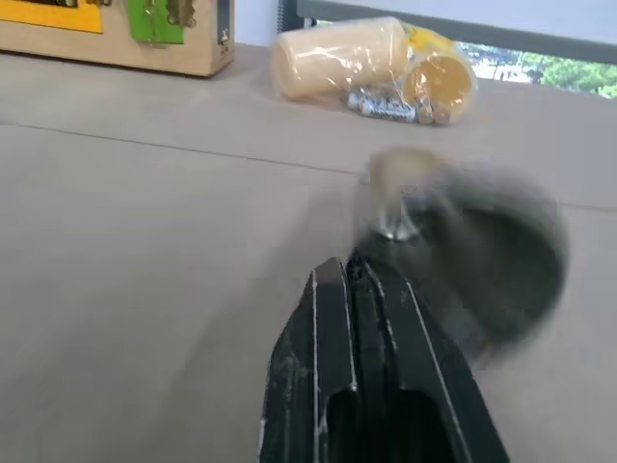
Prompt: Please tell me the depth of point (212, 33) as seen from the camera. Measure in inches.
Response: 13.5 inches.

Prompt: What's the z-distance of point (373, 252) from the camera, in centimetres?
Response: 9.3 centimetres.

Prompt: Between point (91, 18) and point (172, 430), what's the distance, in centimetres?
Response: 36.2 centimetres.

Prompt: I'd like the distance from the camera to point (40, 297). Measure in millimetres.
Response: 128 millimetres.

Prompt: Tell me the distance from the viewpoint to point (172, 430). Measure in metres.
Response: 0.096 metres.

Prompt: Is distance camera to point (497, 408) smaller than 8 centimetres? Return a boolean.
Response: False

